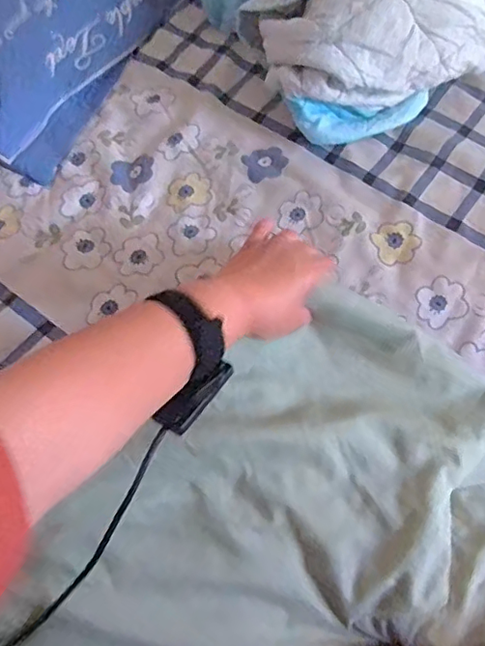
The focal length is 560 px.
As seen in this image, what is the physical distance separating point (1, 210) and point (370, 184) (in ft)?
1.482

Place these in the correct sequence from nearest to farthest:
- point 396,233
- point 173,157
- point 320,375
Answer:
point 320,375
point 396,233
point 173,157

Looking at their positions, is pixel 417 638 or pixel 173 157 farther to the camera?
pixel 173 157

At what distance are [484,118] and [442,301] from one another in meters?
0.265

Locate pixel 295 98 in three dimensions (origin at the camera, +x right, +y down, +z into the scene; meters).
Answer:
(0.063, -0.264, 0.636)

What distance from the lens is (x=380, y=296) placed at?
600 millimetres

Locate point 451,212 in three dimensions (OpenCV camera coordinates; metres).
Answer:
(0.245, -0.129, 0.622)

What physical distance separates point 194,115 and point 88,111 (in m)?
0.141

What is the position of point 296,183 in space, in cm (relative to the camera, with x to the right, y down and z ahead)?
(6.7, -17.1, 67.0)

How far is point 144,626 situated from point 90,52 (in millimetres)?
685

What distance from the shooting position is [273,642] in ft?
1.520

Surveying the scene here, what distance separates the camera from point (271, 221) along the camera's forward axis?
0.525 metres

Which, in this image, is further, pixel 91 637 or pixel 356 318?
pixel 356 318

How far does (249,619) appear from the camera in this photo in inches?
18.19

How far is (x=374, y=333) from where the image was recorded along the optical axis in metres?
0.517

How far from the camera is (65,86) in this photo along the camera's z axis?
0.751 meters

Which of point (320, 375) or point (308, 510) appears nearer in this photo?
point (308, 510)

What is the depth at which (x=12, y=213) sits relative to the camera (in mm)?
713

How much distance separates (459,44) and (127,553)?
0.621 m

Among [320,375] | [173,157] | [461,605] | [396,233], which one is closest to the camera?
[461,605]

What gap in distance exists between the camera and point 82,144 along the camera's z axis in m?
0.734

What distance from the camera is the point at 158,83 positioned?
0.766m

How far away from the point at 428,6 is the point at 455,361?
406 millimetres
